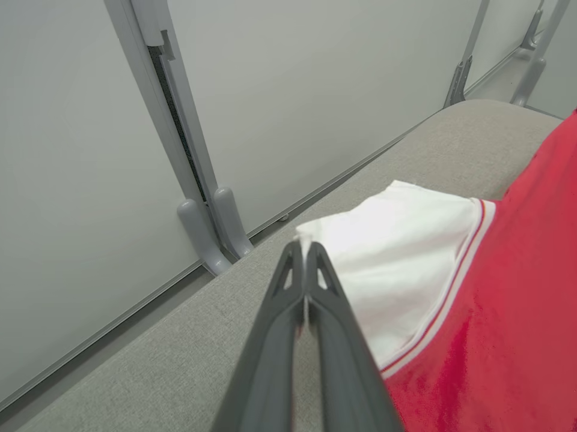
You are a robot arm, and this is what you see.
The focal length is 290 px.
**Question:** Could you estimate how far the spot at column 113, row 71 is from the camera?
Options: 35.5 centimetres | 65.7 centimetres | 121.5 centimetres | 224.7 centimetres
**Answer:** 35.5 centimetres

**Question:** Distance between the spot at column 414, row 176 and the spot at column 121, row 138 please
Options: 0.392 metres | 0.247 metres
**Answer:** 0.392 metres

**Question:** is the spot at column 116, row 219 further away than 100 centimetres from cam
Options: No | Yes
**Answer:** No

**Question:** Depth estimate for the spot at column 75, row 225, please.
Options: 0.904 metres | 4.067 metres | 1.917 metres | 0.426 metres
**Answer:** 0.426 metres

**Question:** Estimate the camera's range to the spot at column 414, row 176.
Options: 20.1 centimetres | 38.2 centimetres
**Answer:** 38.2 centimetres

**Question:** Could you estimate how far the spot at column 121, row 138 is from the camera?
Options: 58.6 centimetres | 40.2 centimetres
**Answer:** 40.2 centimetres

